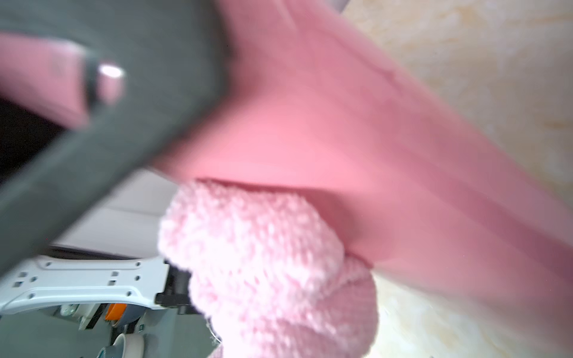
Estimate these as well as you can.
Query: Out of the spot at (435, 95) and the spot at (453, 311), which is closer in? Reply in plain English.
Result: In the comparison between the spot at (435, 95) and the spot at (453, 311), the closer to the camera is the spot at (453, 311).
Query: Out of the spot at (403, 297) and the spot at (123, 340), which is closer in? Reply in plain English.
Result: In the comparison between the spot at (403, 297) and the spot at (123, 340), the closer to the camera is the spot at (403, 297).
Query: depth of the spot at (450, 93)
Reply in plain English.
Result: The depth of the spot at (450, 93) is 27.7 centimetres.
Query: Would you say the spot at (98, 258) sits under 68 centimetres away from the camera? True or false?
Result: true
